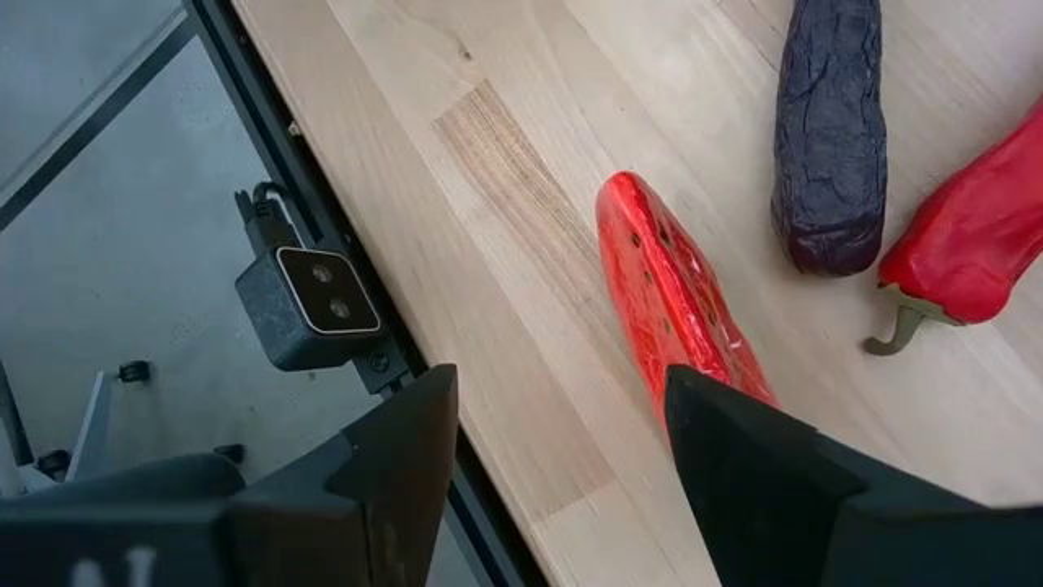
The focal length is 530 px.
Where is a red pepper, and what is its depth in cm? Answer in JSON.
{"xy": [682, 331], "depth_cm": 15.4}
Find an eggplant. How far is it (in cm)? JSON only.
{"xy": [831, 131], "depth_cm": 17.0}
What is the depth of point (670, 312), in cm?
15.5
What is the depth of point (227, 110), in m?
1.443
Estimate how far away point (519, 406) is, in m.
0.229
